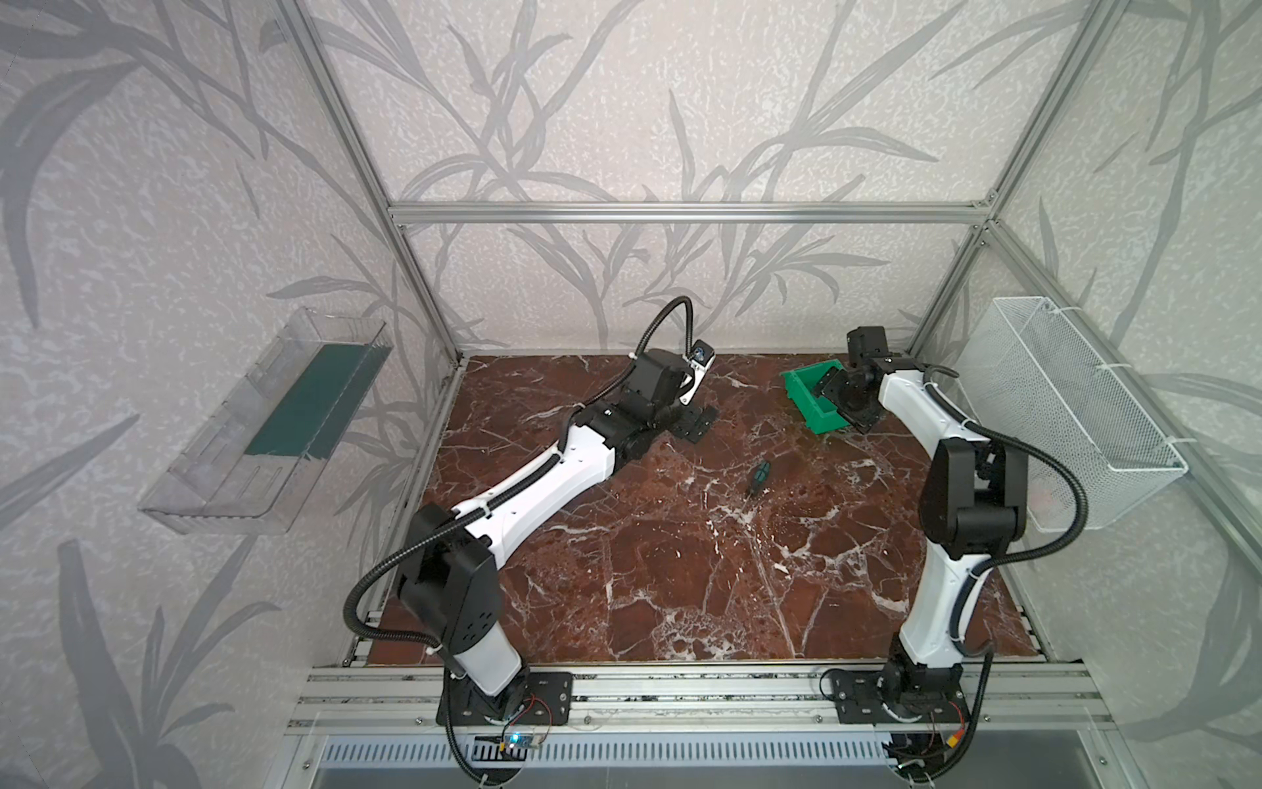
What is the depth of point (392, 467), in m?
1.017
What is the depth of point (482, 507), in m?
0.462
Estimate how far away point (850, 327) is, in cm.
123.4
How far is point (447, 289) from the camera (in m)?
1.122
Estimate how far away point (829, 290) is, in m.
1.149
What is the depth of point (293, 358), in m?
0.742
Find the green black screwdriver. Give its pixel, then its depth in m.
(764, 471), 0.997 m
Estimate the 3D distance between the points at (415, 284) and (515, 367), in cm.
28.9
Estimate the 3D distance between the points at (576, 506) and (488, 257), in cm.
57.2
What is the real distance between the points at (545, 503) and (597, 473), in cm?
7.8
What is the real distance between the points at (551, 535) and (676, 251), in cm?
64.8
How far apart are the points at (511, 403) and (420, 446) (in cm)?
22.6
